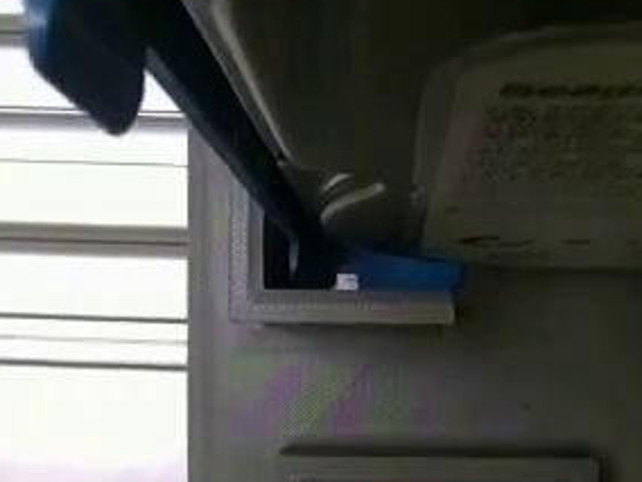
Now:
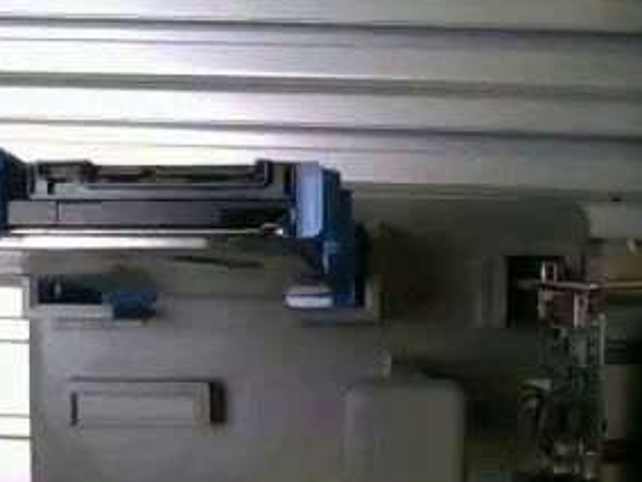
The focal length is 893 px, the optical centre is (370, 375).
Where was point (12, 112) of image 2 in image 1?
out of view
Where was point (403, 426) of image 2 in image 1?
out of view
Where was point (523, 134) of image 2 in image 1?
out of view
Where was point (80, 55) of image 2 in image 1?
out of view
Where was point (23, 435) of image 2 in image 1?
out of view
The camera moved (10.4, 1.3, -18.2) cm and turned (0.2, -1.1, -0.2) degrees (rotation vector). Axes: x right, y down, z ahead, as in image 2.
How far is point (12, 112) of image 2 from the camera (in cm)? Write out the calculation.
Same point in image 1: out of view, so can't triangulate
Estimated depth ~ 35.2 cm
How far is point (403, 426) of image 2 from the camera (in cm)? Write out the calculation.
Same point in image 1: out of view, so can't triangulate
Estimated depth ~ 20.7 cm
